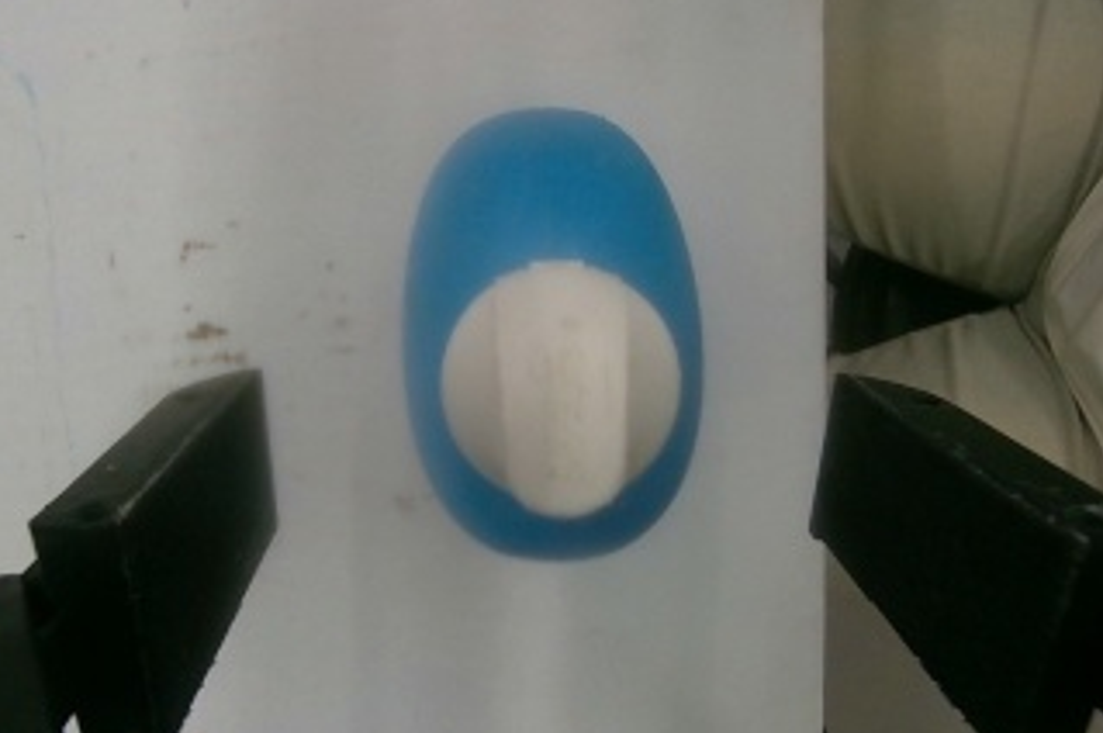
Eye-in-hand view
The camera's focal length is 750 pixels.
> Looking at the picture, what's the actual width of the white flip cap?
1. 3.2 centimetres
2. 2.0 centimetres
1
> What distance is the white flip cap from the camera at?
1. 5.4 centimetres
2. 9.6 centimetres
2
